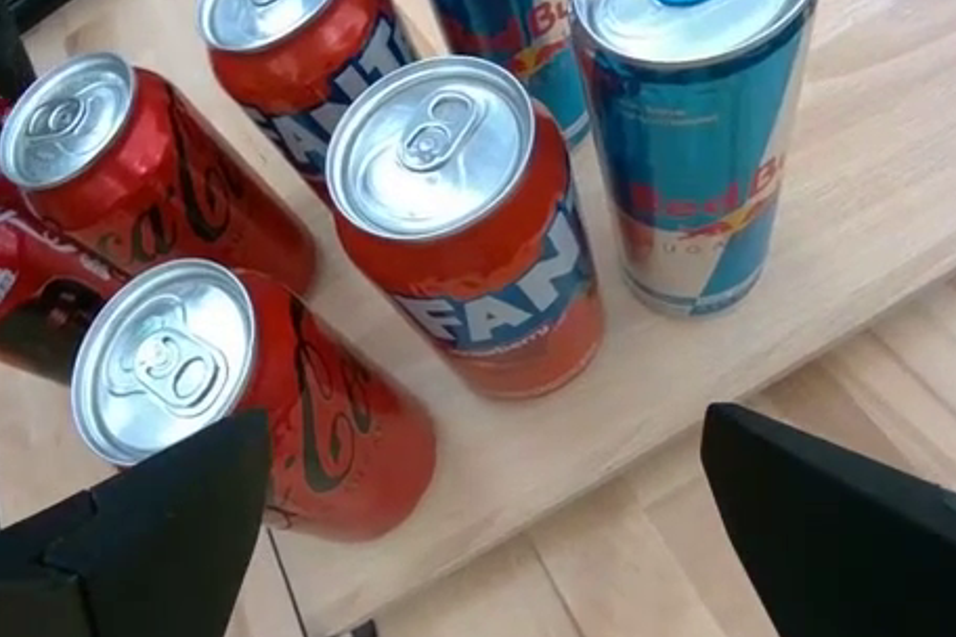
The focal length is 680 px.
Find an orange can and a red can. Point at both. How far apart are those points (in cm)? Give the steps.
Orange can: pixel (451, 189), depth ≈ 16.2 cm
Red can: pixel (210, 346), depth ≈ 16.3 cm
Difference across the image ≈ 6.9 cm
Depth difference = 16.3 − 16.2 = 0.1 cm
Total distance = √(difference across the image² + depth difference²) = √(6.9² + 0.1²) = 6.9 cm
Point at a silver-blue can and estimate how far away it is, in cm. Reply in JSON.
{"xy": [694, 1], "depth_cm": 14.7}
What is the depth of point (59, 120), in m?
0.224
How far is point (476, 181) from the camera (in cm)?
16.2
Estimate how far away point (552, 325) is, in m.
0.205
